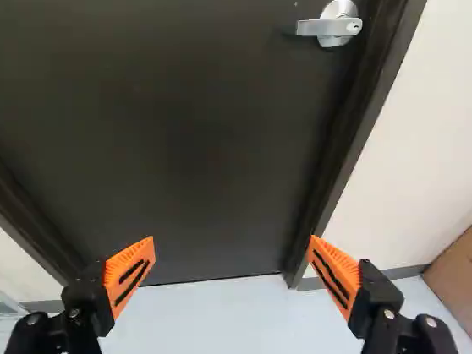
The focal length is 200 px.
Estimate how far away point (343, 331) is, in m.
0.884
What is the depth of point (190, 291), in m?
1.006
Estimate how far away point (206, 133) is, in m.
0.546
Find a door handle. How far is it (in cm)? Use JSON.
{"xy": [337, 24], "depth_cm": 36.0}
